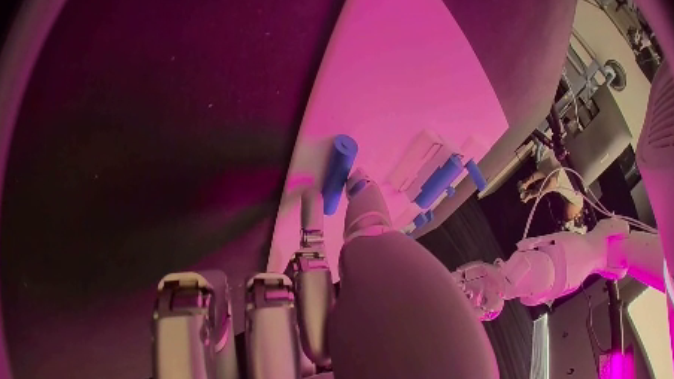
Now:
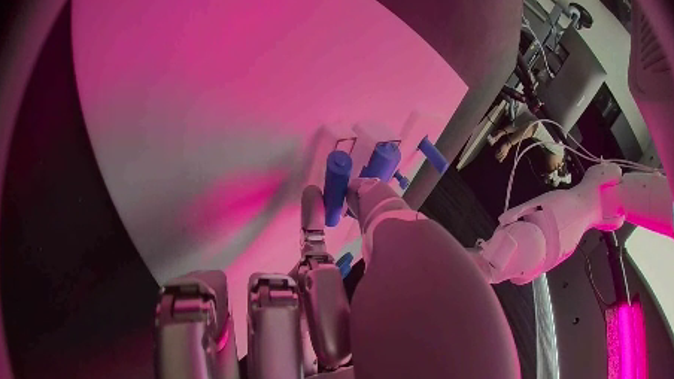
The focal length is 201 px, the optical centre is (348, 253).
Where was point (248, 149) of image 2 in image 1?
[388, 123]
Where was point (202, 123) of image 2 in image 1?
[380, 91]
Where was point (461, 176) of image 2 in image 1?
[480, 206]
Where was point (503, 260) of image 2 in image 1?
[517, 278]
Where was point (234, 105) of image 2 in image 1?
[398, 91]
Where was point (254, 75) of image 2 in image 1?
[414, 78]
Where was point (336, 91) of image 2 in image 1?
[440, 107]
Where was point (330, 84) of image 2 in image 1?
[440, 101]
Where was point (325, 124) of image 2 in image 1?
[427, 127]
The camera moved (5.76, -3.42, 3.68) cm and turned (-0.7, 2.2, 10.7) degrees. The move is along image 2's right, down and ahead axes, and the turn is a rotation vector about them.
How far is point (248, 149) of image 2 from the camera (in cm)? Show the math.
Match in image 1: (388, 123)
Lens distortion: too large to triangulate
Depth by eye ~ 8.6 cm
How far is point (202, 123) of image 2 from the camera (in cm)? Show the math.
Match in image 1: (380, 91)
Lens distortion: too large to triangulate
Depth by eye ~ 6.0 cm
